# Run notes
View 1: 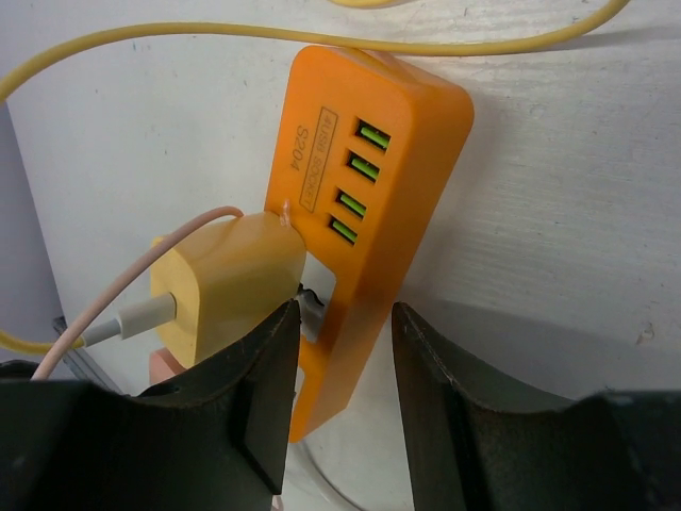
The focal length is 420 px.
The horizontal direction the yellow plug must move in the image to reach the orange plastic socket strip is right.
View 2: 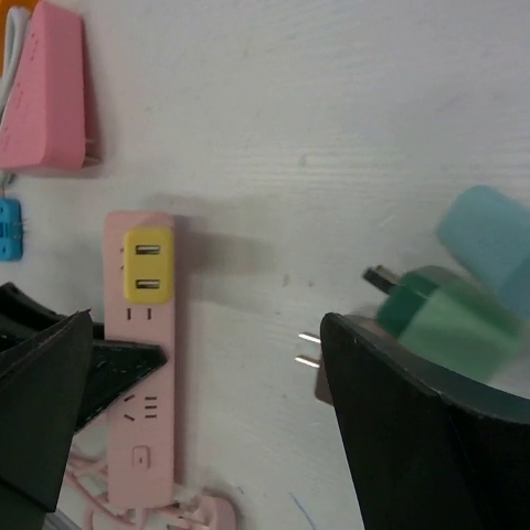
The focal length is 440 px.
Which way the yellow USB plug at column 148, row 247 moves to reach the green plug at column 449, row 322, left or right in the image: right.
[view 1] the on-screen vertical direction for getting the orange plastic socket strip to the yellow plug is down
